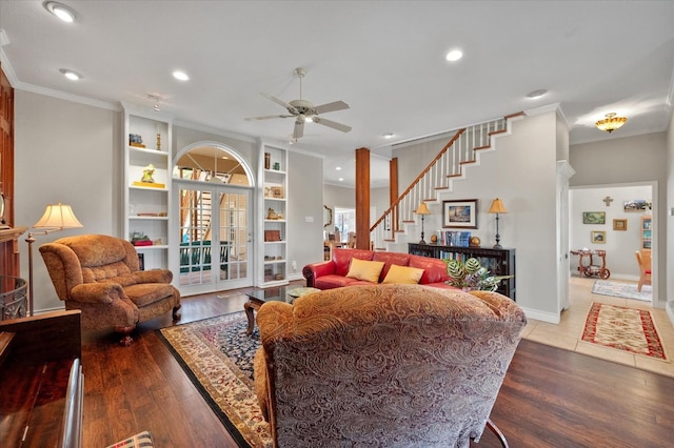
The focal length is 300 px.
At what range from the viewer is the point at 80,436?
2.75ft

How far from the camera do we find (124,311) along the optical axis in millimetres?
3061

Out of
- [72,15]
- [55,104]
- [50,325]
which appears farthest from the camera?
[55,104]

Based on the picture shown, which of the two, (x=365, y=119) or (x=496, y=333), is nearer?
(x=496, y=333)

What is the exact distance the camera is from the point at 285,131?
5.36 meters

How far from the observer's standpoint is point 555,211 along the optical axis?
3.98m

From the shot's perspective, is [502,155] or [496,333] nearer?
[496,333]

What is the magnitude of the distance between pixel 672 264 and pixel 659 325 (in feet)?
2.62

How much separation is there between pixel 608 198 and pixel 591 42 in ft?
22.0

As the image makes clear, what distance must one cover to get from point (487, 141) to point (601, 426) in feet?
13.4

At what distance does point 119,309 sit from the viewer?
10.00ft

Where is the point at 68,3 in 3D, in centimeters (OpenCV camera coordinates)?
(-202, -166, 224)

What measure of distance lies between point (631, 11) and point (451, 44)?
4.17ft

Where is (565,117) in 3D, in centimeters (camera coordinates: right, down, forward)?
(333, -156, 434)

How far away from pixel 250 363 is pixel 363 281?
1891mm

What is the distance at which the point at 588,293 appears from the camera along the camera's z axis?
5.55m

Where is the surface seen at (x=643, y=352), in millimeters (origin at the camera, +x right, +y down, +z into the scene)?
(3081, 1295, 2984)

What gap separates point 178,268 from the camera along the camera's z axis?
4.91 metres

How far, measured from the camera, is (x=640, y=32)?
2488 mm

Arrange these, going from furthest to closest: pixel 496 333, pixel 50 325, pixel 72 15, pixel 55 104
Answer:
pixel 55 104, pixel 72 15, pixel 50 325, pixel 496 333

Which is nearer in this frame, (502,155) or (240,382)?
(240,382)

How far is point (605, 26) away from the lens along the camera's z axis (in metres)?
2.43

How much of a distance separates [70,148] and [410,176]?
5.75 m
